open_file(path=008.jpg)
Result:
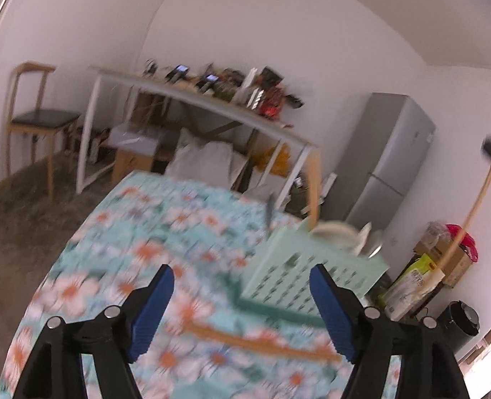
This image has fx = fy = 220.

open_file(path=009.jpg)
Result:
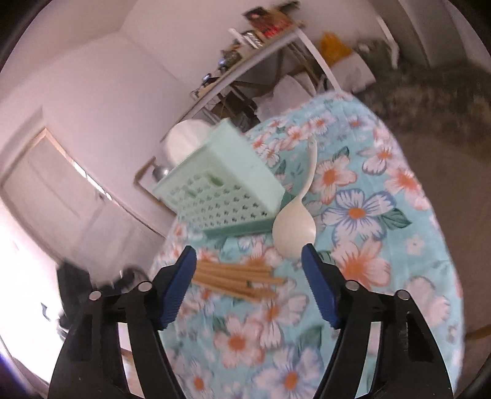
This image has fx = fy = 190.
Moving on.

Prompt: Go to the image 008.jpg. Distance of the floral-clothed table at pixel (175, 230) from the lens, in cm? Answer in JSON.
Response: {"estimate_cm": 34.0}

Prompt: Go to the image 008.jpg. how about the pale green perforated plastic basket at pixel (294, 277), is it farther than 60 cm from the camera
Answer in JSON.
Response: {"estimate": false}

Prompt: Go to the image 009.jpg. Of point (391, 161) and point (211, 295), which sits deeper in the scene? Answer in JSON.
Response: {"estimate": "point (211, 295)"}

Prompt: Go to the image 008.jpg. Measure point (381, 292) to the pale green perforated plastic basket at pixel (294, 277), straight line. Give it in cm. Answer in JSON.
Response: {"estimate_cm": 176.7}

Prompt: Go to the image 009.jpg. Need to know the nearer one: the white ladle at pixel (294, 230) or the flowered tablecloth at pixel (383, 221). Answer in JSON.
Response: {"estimate": "flowered tablecloth"}

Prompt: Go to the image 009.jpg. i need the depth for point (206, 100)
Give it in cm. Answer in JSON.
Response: {"estimate_cm": 95.8}

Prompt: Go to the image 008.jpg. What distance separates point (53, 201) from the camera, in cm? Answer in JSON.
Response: {"estimate_cm": 84.8}

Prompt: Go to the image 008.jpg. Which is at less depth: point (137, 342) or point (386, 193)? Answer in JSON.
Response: {"estimate": "point (137, 342)"}

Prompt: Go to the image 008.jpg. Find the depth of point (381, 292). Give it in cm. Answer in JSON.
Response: {"estimate_cm": 147.8}

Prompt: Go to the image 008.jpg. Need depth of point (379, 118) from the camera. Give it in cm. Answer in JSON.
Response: {"estimate_cm": 179.7}

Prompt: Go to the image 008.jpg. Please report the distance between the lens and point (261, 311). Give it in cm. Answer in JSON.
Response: {"estimate_cm": 27.4}

